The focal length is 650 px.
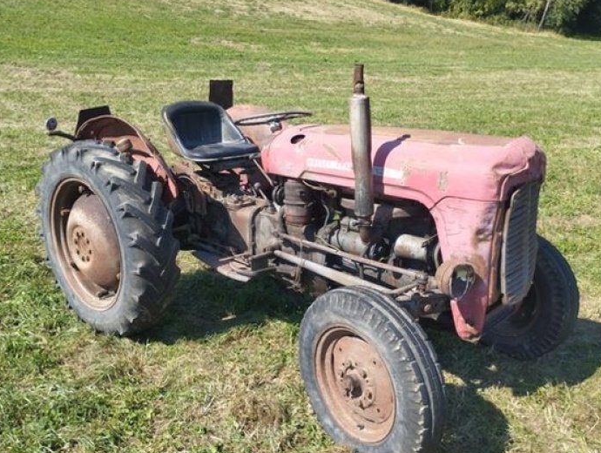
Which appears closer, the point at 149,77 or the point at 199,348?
the point at 199,348

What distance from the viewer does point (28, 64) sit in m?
14.0

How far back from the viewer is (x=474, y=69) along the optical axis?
2047cm

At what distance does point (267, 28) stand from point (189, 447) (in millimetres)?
25635

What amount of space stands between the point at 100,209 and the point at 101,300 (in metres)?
0.55

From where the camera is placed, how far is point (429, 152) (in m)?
2.97

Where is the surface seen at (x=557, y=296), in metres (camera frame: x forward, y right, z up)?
(3.56, 1.41, -0.38)

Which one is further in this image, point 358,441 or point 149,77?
point 149,77

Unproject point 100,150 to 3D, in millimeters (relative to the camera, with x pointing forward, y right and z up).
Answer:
(3638, -1133, 432)

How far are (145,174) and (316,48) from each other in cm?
2063

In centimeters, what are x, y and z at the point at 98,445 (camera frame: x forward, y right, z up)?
(282, -89, -97)

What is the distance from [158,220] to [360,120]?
1277mm

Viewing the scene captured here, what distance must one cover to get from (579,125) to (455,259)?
981 cm

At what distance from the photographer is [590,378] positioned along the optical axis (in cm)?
353

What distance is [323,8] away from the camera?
1370 inches

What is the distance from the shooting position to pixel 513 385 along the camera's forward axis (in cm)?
345

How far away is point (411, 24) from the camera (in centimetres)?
3466

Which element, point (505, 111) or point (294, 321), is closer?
point (294, 321)

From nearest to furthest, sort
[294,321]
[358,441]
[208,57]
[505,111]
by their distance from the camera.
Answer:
[358,441]
[294,321]
[505,111]
[208,57]

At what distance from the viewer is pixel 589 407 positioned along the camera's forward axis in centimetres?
326

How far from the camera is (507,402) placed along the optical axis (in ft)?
10.8

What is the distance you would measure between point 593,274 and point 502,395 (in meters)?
1.97

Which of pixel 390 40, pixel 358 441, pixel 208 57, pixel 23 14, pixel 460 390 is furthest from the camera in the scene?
pixel 390 40
